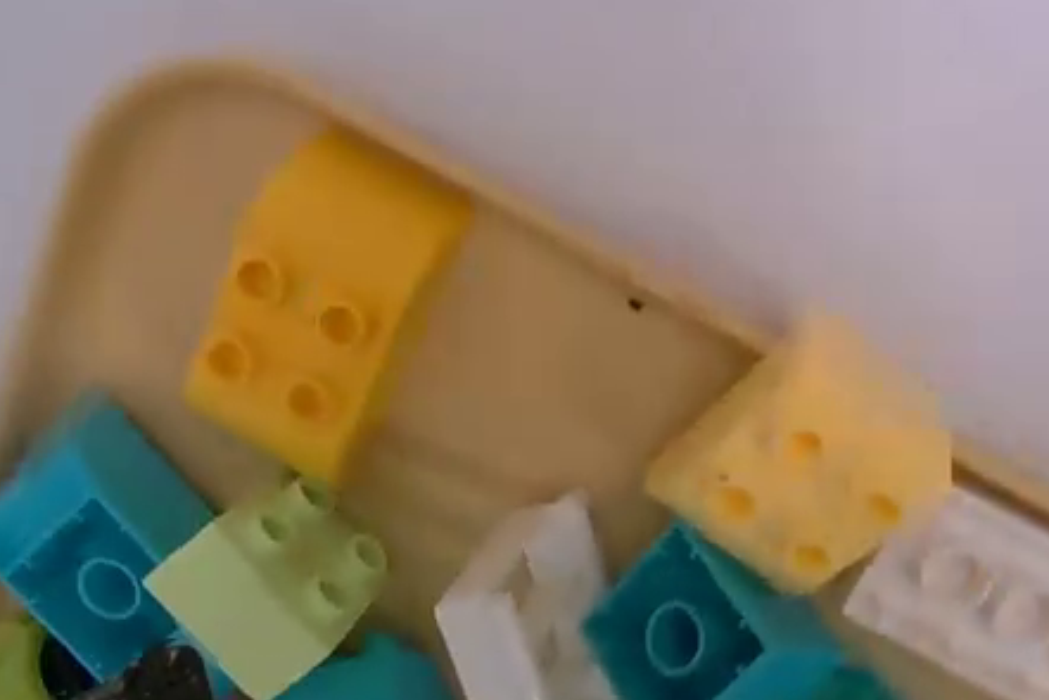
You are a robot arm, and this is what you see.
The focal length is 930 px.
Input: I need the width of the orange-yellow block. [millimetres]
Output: 33 mm
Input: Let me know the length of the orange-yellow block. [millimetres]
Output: 58 mm
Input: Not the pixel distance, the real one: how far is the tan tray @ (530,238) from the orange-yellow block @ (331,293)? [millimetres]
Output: 37 mm
